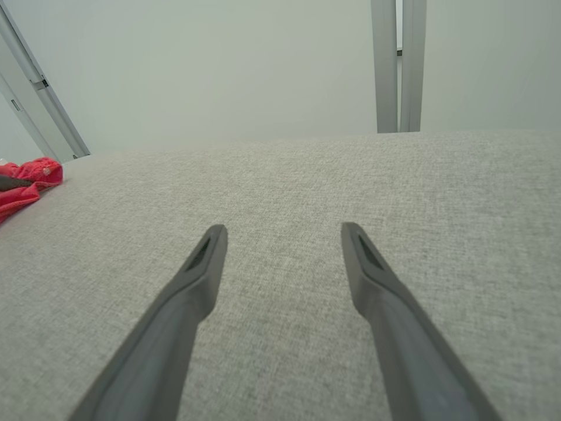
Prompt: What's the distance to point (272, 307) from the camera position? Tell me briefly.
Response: It's about 4.7 inches away.

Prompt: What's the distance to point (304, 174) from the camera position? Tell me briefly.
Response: It's about 8.4 inches away.

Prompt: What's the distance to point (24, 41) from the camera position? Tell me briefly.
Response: It's about 31.2 inches away.

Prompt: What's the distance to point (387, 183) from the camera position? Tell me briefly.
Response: It's about 7.0 inches away.

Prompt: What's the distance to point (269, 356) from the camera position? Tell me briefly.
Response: It's about 4.1 inches away.

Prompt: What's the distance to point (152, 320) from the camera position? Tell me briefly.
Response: It's about 2.7 inches away.

